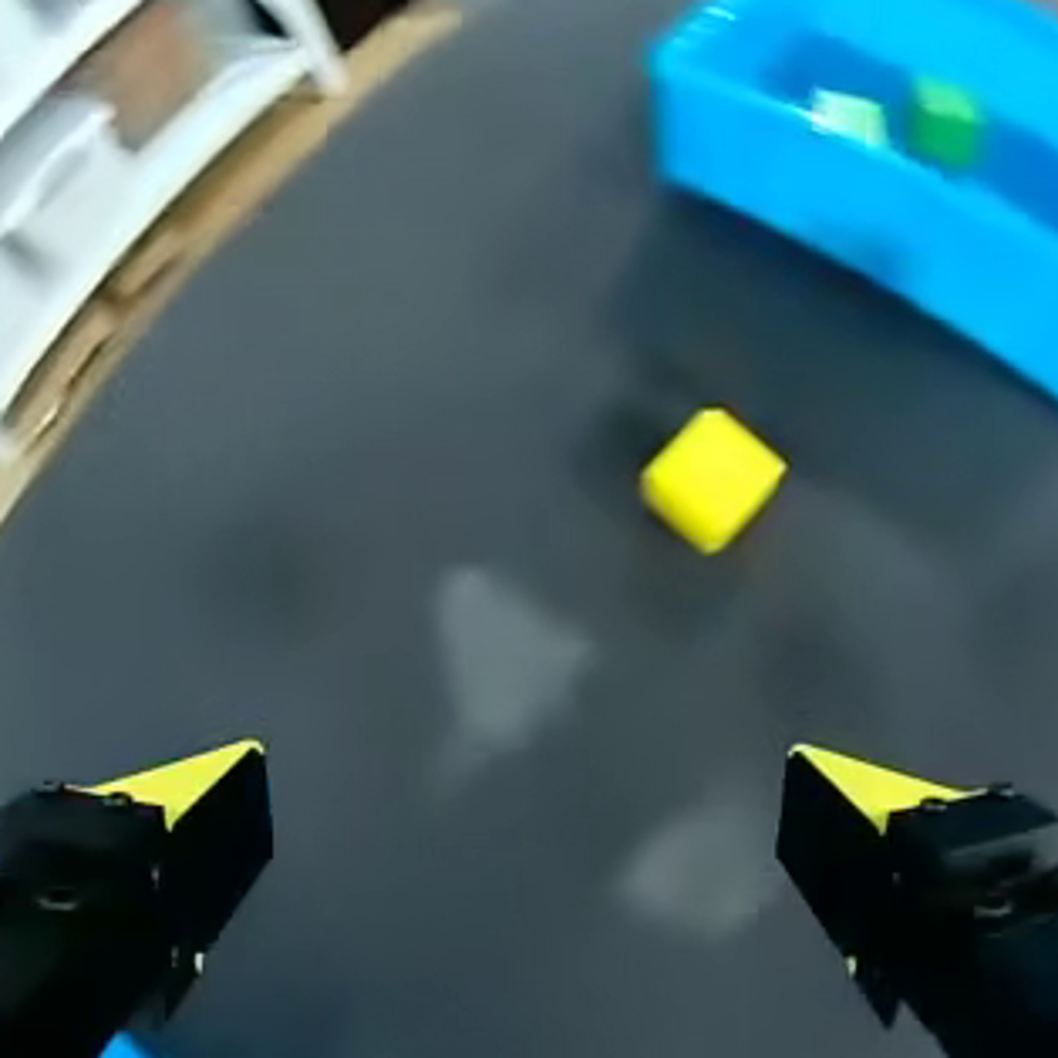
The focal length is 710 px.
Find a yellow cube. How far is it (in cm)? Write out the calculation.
Position in the image: (716, 486)
Edge pixels: (670, 443), (752, 518)
Apparent size = sqrt((752 - 670)**2 + (518 - 443)**2) = 111 px
Physical size ~ 3.5 cm
Depth = focal length * physical size / apparent size = 710 * 3.5 / 111 = 22.4 cm
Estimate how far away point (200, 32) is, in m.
1.152
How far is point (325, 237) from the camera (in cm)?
31.8
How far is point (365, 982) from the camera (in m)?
0.209
